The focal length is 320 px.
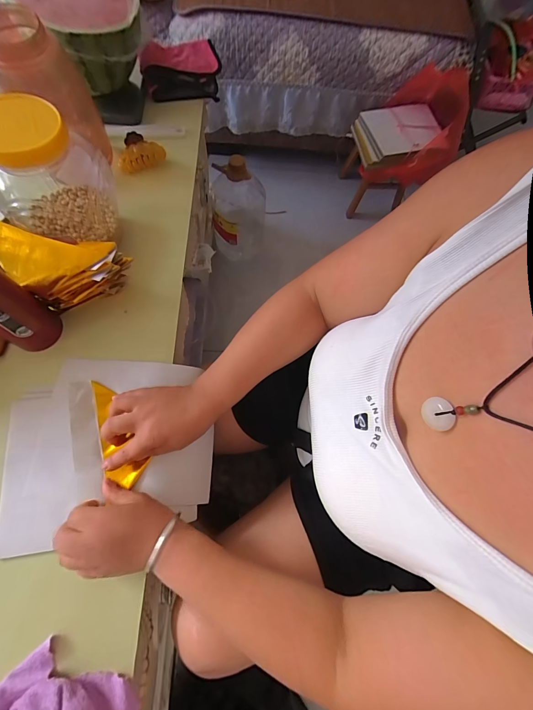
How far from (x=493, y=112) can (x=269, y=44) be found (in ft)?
2.72

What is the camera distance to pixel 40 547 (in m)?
0.38

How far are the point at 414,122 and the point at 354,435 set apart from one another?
1.13 m

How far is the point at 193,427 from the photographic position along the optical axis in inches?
15.88

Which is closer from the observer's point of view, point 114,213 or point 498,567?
point 498,567

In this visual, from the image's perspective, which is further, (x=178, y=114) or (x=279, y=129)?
(x=279, y=129)

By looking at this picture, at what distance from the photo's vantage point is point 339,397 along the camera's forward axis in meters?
0.33

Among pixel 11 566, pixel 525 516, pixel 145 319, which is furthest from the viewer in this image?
pixel 145 319

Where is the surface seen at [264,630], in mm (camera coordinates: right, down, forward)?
(-2, 260, 299)

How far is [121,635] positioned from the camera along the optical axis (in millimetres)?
359

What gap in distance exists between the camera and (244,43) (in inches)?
35.50

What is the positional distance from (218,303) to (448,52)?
1075 mm

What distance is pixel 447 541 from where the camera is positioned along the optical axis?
22.4 centimetres

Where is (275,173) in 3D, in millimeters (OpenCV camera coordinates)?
(36, -733, 1282)

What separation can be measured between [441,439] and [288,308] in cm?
23.7

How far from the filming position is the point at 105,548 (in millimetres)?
331

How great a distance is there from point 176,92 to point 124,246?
38.8 centimetres

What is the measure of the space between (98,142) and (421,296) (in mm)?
576

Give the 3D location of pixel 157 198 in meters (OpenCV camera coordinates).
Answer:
(-0.192, -0.277, 0.561)

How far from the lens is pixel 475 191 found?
232 millimetres

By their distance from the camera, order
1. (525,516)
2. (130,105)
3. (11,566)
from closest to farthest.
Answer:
(525,516) < (11,566) < (130,105)

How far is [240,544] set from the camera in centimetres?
43.2

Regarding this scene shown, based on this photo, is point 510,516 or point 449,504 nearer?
point 510,516
